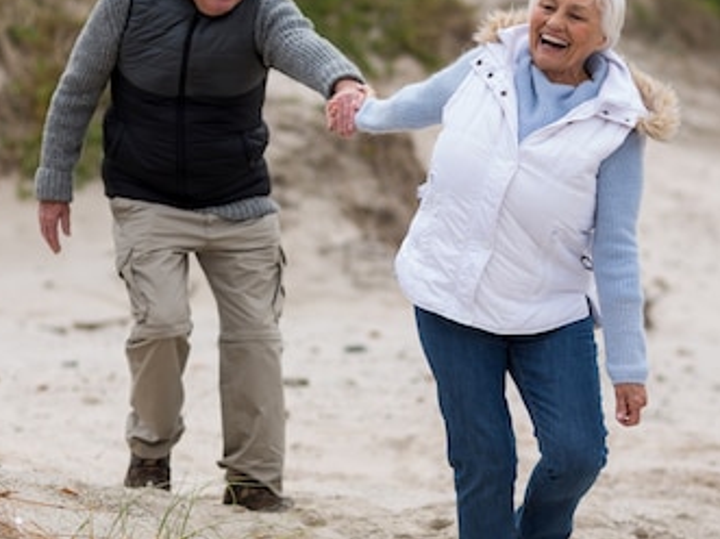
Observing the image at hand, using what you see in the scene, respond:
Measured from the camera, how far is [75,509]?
1043 cm

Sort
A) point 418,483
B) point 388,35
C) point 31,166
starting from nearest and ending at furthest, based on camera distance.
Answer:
point 418,483
point 31,166
point 388,35

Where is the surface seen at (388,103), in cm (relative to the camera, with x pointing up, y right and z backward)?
(46, 8, -1046)

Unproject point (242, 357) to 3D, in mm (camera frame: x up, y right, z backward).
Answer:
(-282, -376, -12175)

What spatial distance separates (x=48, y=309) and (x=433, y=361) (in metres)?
10.5

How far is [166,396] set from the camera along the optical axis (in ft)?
39.7

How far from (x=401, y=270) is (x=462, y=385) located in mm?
386

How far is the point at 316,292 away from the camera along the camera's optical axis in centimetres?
2205

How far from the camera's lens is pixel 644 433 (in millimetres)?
17324

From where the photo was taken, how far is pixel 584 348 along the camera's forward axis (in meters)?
10.1

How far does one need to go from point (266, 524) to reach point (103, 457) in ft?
10.5

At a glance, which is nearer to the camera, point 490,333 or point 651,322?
point 490,333

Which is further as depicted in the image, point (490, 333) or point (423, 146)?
point (423, 146)

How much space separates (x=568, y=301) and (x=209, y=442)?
228 inches

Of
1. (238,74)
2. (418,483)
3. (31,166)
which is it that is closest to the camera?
(238,74)

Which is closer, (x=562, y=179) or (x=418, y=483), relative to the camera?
(x=562, y=179)

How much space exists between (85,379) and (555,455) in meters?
7.82

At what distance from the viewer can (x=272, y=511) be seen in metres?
12.1

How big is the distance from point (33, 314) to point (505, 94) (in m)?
10.7

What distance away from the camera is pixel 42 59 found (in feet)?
74.6

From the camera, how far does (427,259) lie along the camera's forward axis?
10.0 meters

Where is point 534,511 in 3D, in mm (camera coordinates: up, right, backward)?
(-674, 483, -10553)

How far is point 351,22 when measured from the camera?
2686cm
